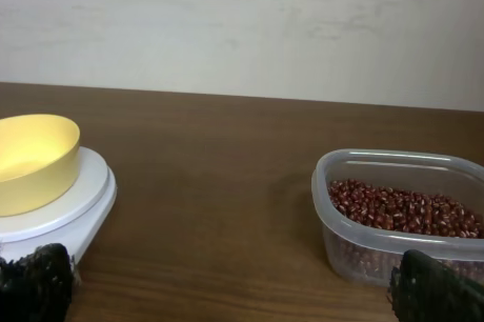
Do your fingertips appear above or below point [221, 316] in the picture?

The fingertips appear above point [221, 316] in the picture.

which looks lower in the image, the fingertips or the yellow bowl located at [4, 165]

The fingertips are lower in the image.

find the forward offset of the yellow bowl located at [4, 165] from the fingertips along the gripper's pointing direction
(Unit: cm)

23.5 centimetres from the fingertips.

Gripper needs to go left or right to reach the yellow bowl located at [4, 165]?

Easy: left.

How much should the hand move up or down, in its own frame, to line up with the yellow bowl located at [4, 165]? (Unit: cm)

You'd move 10.0 centimetres down.

